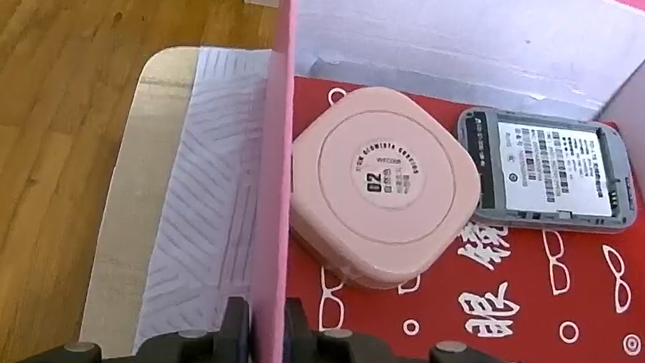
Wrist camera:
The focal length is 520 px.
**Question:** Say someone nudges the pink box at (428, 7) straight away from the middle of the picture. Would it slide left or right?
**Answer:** right

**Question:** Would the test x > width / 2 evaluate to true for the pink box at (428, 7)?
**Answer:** yes

